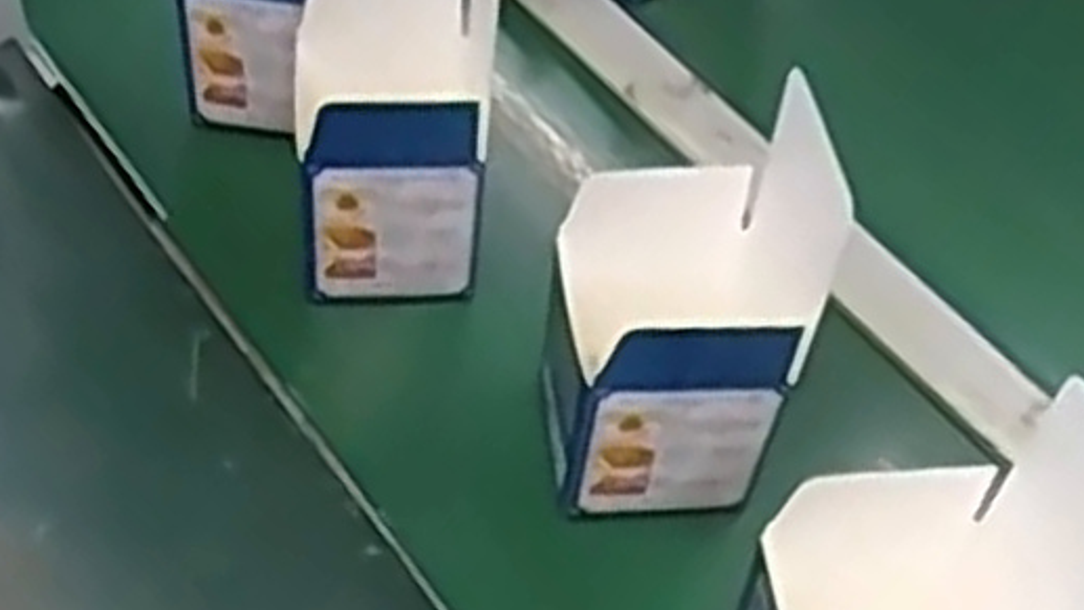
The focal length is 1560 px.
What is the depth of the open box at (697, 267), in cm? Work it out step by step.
Endpoints: (794, 70), (651, 514)
Actual size ≈ 19.5 cm
Apparent size = √((794 - 651)² + (514 - 70)²) = 466 px
Depth = focal length × actual size / apparent size = 1560 × 19.5 / 466 = 65.3 cm
